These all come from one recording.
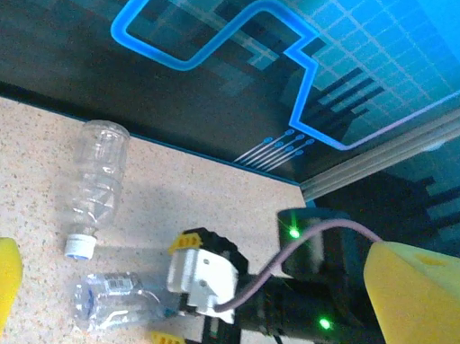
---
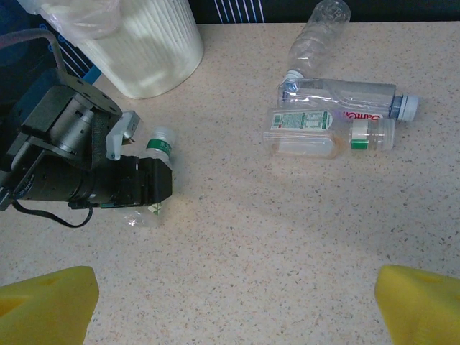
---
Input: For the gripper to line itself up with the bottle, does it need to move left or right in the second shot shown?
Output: right
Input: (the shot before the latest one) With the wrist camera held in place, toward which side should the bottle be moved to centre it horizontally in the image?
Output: right
